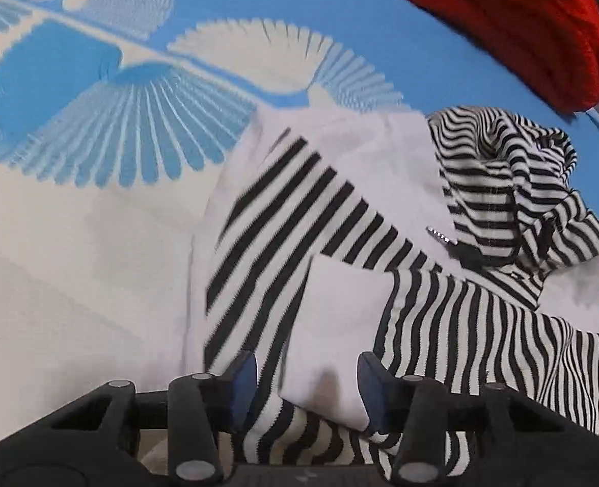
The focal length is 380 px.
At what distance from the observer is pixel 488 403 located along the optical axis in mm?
79

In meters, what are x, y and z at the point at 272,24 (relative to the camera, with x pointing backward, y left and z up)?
(-0.367, 0.030, 0.240)

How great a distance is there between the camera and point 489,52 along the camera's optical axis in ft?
1.850

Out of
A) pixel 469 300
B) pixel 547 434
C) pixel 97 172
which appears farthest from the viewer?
pixel 469 300

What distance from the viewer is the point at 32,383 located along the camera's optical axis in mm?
160

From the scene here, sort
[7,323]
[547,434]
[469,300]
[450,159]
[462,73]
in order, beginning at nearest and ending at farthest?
1. [547,434]
2. [7,323]
3. [469,300]
4. [450,159]
5. [462,73]

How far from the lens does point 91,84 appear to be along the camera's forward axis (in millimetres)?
257

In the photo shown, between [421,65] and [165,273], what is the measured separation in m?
0.406

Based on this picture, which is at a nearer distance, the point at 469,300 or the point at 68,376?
the point at 68,376

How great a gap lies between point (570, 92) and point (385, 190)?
1.797 feet

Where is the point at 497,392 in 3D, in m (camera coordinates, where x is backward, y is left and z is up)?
(-0.084, -0.052, -0.038)

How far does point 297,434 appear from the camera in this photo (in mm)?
186

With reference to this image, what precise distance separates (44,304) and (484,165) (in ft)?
1.204

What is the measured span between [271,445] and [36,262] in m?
0.173

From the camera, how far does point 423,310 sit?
24.9 cm

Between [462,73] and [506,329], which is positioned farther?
[462,73]

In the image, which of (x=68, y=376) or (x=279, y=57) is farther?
(x=279, y=57)

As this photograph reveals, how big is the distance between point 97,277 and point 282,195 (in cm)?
12.6

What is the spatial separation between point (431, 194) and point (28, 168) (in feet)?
1.022

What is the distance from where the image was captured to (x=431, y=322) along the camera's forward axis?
0.247 meters

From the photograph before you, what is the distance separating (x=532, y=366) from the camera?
26.2 centimetres

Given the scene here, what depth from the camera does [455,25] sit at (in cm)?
55.4

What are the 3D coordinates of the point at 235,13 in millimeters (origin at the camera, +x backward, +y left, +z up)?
(-358, 71, 254)
